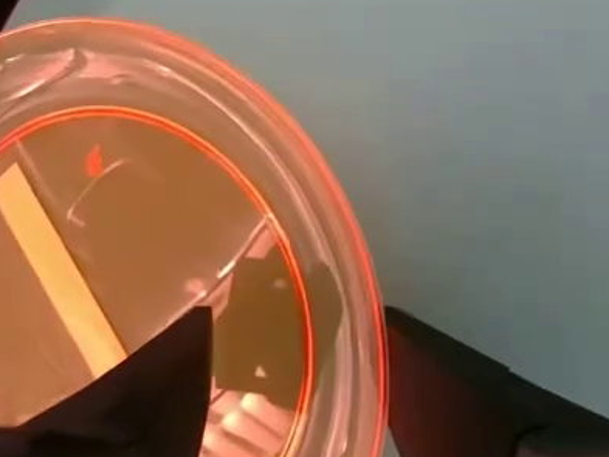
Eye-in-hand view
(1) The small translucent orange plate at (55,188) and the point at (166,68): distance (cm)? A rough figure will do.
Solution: 4 centimeters
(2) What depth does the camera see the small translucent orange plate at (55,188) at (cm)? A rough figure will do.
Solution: 11 centimeters
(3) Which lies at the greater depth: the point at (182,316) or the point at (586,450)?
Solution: the point at (182,316)
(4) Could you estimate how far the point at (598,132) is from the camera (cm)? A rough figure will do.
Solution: 9 centimeters
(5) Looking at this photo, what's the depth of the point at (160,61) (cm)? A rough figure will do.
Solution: 10 centimeters
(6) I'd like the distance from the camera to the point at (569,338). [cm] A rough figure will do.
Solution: 9 centimeters
